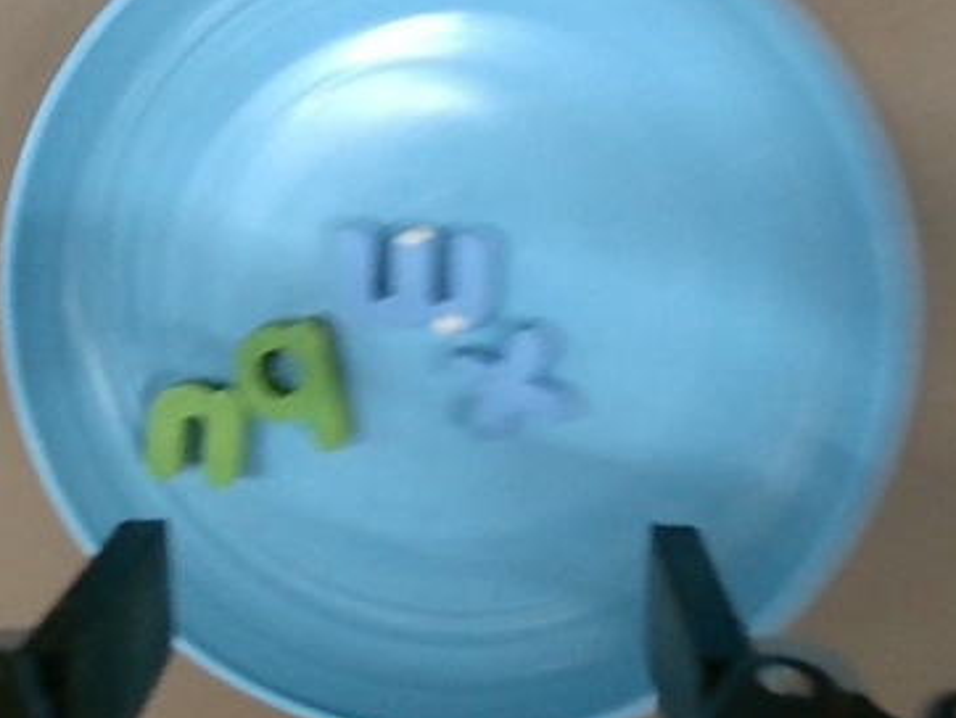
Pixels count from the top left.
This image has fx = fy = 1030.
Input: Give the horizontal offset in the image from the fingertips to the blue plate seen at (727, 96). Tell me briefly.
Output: For the blue plate seen at (727, 96): 66 millimetres to the right.
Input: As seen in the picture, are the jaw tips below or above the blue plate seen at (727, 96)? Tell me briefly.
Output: In the picture, the jaw tips are below the blue plate seen at (727, 96).
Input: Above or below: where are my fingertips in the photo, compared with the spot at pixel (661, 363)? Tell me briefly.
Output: The fingertips appear below the spot at pixel (661, 363) in the photo.
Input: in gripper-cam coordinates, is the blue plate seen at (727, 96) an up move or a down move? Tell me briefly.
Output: Camera frame says up.
